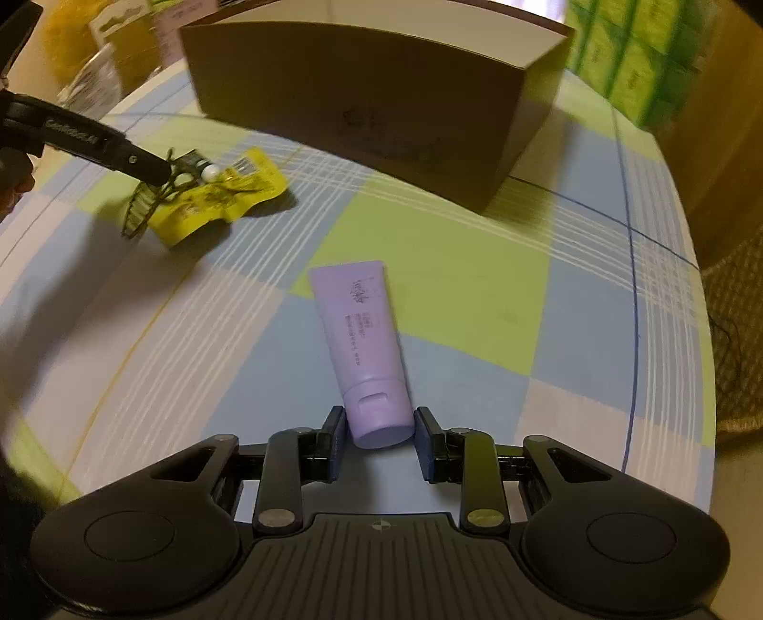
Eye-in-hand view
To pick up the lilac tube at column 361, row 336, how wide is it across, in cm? 2.9 cm
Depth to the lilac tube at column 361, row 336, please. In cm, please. 14.9 cm
